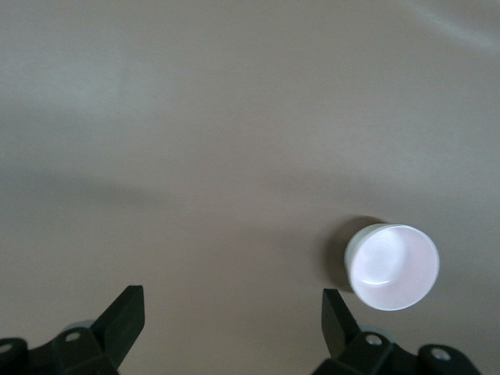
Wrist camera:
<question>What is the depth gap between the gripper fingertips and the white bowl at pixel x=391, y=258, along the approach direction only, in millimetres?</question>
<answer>roughly 260mm</answer>
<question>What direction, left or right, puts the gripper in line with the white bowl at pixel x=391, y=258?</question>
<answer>right</answer>
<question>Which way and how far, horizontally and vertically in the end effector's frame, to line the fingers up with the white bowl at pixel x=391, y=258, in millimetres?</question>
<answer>right by 208mm, down by 56mm</answer>
